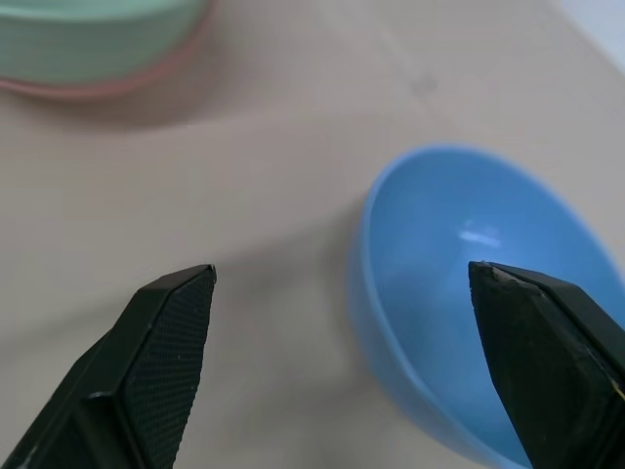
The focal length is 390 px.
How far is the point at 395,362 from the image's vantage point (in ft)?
0.43

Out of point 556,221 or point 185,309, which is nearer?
point 185,309

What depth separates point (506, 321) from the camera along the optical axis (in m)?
0.08

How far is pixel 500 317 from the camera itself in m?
0.09

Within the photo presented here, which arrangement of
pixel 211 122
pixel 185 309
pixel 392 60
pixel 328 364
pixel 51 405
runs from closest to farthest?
pixel 51 405 < pixel 185 309 < pixel 328 364 < pixel 211 122 < pixel 392 60

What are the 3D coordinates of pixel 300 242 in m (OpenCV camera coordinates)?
(-0.003, 0.004, 0.183)

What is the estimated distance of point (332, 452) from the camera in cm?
13.8

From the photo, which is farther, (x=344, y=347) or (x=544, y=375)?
(x=344, y=347)

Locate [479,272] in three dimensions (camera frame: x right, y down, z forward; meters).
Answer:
(0.043, 0.009, 0.096)

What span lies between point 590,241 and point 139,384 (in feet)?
0.75

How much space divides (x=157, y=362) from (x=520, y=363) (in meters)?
0.07

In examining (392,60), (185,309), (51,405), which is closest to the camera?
(51,405)

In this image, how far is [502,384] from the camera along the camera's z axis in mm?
83

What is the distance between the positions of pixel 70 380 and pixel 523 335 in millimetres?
81

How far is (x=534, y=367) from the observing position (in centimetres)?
7.2

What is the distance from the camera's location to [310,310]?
0.17 m

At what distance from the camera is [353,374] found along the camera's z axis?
15.8 cm

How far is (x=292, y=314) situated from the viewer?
164mm

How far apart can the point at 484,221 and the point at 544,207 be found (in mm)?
32

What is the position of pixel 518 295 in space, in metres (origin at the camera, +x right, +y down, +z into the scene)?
(0.043, 0.012, 0.078)

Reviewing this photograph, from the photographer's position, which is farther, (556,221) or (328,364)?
(556,221)

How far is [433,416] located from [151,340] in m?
0.10

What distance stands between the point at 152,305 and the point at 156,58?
140 mm
